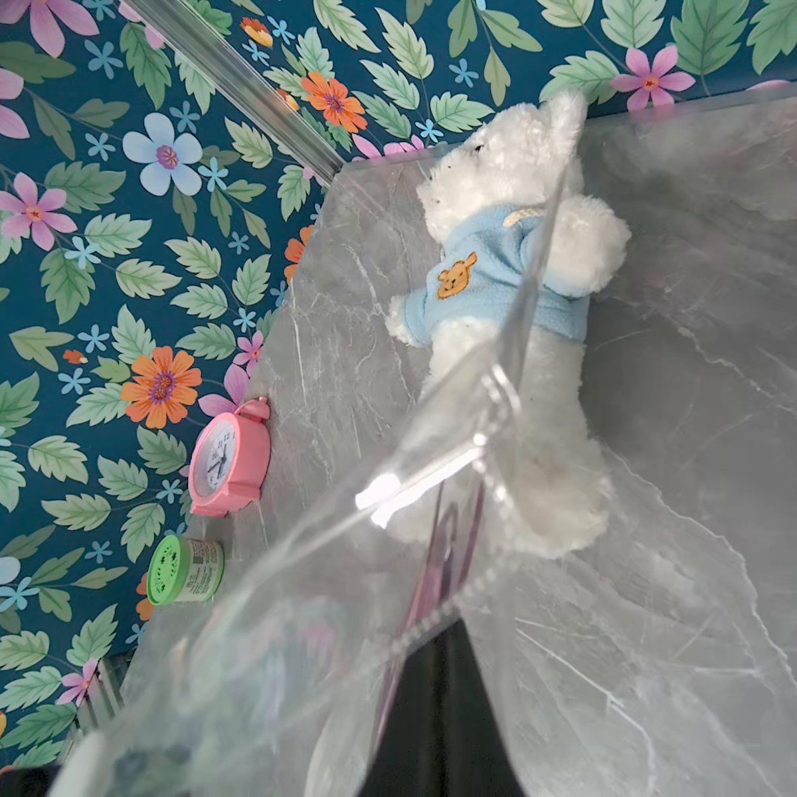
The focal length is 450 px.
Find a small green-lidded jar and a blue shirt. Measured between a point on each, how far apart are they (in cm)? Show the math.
Small green-lidded jar: at (184, 576), depth ≈ 48.7 cm
Blue shirt: at (489, 250), depth ≈ 29.2 cm
Offset in the image plane ≈ 41.3 cm
Depth offset = 48.7 − 29.2 = 19.5 cm
Distance = √(offset in the image plane² + depth offset²) = √(41.3² + 19.5²) = 45.7 cm
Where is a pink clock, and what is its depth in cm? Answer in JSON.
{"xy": [232, 446], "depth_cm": 51.6}
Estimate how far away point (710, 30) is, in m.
0.32
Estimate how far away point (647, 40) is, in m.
0.34
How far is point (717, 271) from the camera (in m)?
0.30
